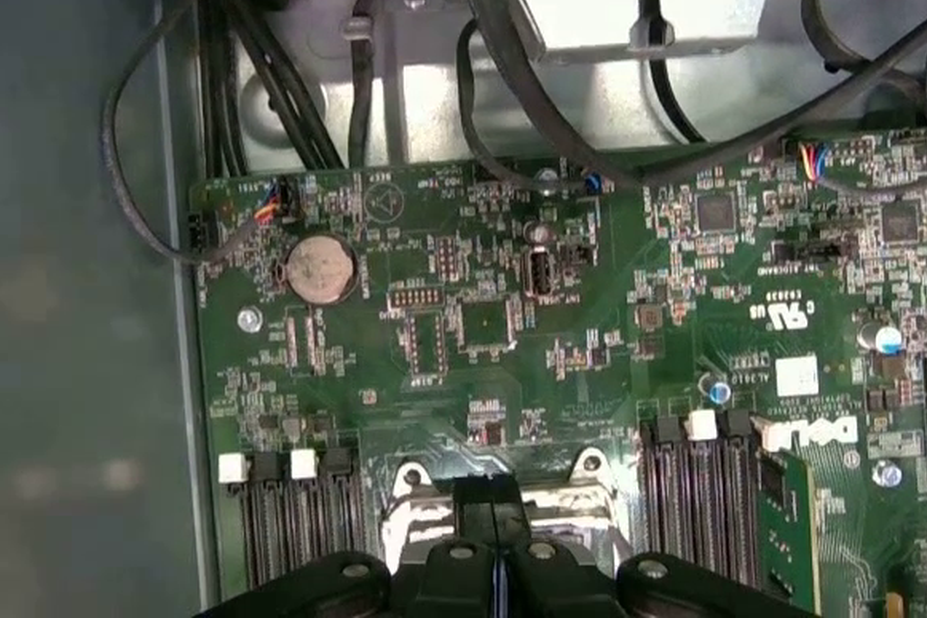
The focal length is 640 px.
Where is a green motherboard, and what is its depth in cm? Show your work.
Pixel: (452, 321)
Opposite edges: (205, 380), (926, 380)
Span in pixels = 926 - 205 = 721 px
True span ≈ 22.6 cm
Distance = focal length · true span / span in pixels = 640 · 22.6 / 721 = 20.1 cm
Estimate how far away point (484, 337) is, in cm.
19.6
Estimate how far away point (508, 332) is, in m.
0.196
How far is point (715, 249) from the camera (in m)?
0.197
